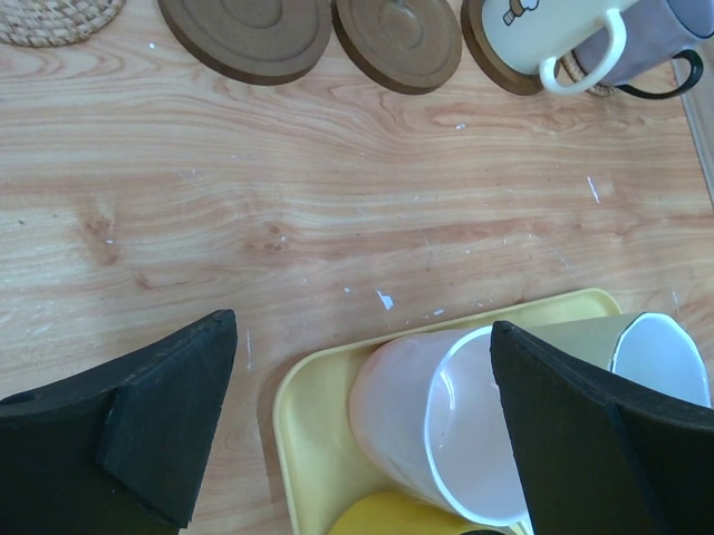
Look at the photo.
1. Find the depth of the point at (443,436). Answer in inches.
10.8
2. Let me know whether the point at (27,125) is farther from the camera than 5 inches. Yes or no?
yes
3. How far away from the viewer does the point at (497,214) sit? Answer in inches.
13.6
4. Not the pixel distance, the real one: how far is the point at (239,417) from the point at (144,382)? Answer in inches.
6.2
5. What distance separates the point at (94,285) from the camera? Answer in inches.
8.5
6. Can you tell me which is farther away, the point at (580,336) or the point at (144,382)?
point at (580,336)
